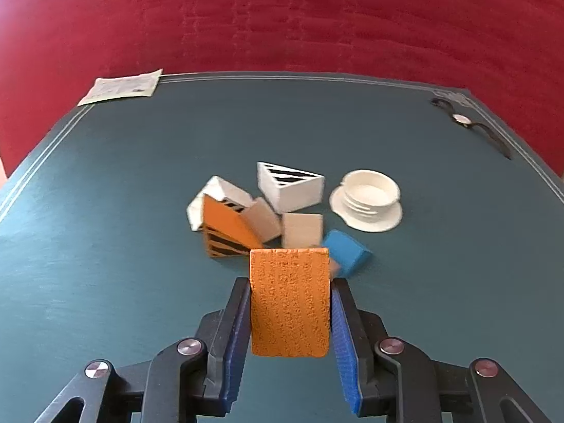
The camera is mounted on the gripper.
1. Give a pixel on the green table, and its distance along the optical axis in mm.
x=87, y=228, 242 mm
